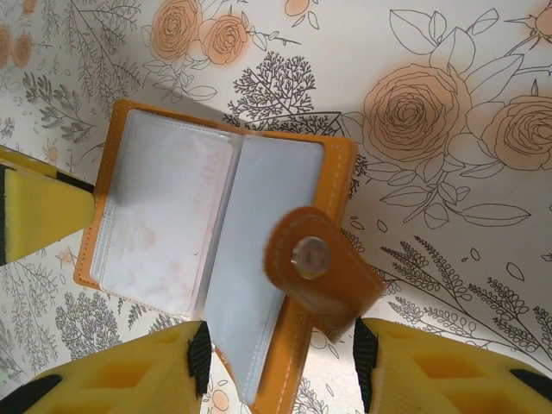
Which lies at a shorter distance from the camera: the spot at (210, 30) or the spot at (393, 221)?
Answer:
the spot at (393, 221)
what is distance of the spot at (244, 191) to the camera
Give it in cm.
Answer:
14.5 cm
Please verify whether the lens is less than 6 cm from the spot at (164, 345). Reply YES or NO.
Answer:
NO
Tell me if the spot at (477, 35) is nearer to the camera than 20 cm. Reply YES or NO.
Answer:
YES
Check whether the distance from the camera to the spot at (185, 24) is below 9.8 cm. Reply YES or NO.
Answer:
NO
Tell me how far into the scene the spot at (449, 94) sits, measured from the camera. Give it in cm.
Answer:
12.7 cm
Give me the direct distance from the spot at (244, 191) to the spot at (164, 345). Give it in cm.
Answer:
8.1 cm
